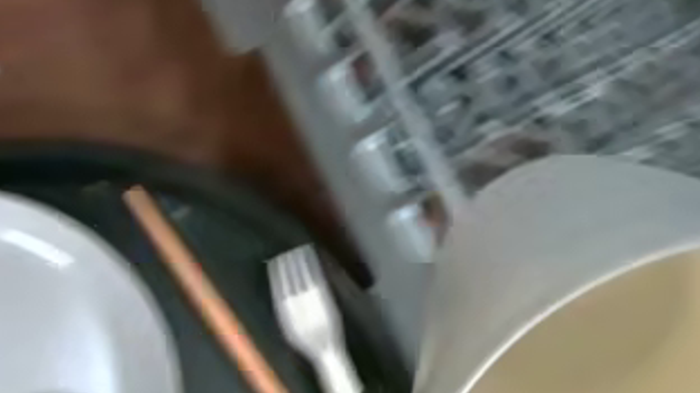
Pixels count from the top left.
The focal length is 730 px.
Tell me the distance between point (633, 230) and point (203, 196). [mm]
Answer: roughly 313 millimetres
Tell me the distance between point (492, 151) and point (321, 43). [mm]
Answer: roughly 165 millimetres
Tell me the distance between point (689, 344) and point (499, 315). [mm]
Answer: roughly 72 millimetres
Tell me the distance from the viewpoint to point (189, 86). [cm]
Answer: roughly 40.4 centimetres
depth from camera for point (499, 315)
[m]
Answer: roughly 0.082 metres
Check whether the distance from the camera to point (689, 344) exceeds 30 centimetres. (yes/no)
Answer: no
